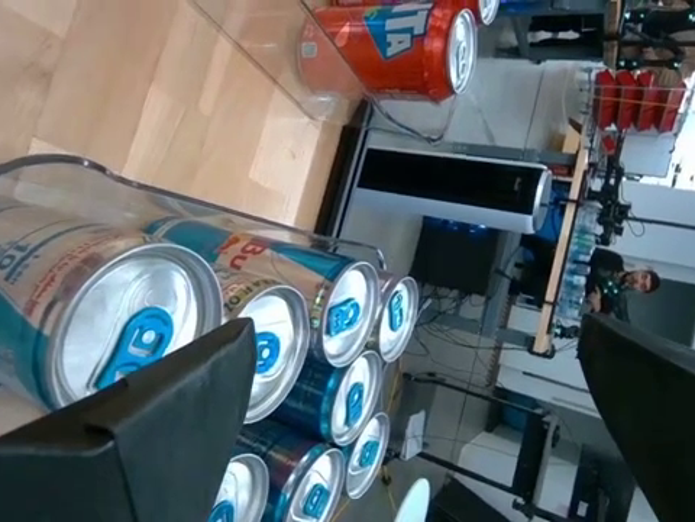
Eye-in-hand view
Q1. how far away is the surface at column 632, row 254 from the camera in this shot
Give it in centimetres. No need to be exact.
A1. 359 centimetres.

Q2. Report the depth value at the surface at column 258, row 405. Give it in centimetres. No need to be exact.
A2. 18 centimetres.

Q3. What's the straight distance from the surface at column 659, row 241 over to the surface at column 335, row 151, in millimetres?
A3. 3896 millimetres.

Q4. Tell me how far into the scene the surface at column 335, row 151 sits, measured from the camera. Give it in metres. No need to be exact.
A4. 0.44 metres.

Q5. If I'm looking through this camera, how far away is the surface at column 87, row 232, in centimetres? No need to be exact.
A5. 13 centimetres.

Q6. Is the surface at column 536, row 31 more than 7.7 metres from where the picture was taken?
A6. No.

